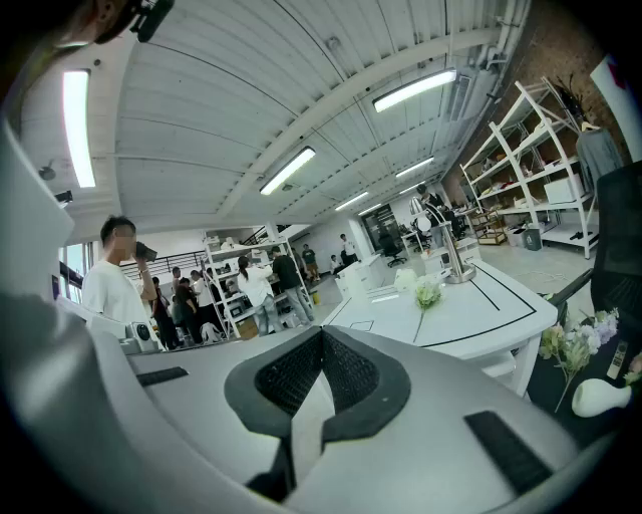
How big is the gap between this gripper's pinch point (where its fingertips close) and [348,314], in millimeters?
659

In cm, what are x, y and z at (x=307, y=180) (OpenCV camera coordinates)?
(-38.6, -171.6, 341.8)

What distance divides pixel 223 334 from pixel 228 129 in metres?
3.541

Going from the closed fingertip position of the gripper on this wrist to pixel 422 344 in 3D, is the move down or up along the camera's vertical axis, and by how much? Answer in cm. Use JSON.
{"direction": "down", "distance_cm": 18.3}

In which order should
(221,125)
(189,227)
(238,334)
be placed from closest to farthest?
(221,125), (238,334), (189,227)

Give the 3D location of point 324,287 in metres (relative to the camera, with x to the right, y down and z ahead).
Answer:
(0.029, 1.134, 4.759)

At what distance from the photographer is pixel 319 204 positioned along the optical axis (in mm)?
5074

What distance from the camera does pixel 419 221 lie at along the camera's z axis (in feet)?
1.687

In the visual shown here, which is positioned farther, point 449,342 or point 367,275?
point 367,275

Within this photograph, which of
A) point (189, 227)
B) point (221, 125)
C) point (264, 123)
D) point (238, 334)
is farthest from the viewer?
point (189, 227)

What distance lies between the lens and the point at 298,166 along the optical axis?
2130 mm

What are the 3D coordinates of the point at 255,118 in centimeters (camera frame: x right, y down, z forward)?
(-82.5, -160.8, 139.3)

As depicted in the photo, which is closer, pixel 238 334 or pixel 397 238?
pixel 238 334

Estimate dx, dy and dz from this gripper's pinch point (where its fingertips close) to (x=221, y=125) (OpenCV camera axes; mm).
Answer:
(-1185, -1521, 1153)

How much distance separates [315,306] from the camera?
12.215ft

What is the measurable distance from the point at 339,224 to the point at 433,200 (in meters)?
3.179

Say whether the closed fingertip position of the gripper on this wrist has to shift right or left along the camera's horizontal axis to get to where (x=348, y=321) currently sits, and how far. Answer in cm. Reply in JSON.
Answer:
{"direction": "right", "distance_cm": 11.7}

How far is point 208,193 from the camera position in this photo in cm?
228.3

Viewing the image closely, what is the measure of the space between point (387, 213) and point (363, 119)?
12.727ft

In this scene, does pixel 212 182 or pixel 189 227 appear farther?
pixel 189 227

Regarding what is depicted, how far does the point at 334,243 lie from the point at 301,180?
2.559m

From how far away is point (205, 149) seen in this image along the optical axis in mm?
1437

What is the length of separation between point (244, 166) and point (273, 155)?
22.31 inches

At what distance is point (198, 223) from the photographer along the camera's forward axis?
9.289ft

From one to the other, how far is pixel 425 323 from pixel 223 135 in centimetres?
248.7

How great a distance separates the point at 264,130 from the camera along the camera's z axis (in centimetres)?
162.4

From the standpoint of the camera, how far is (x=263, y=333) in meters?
2.466
